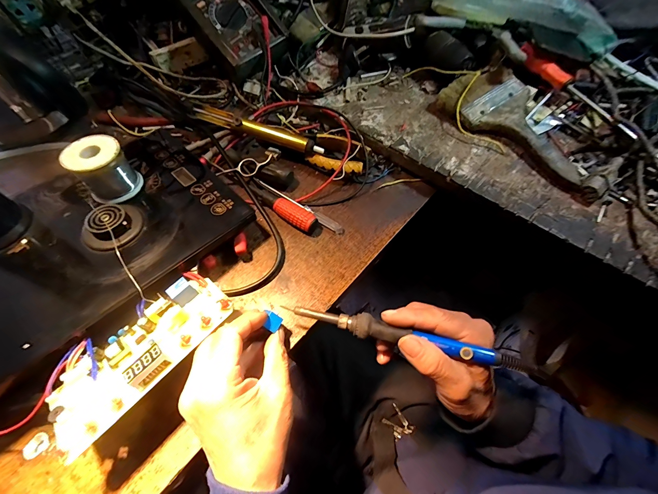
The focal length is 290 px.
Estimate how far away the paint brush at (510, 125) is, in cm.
36.8
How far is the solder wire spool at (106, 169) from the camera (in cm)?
30.6
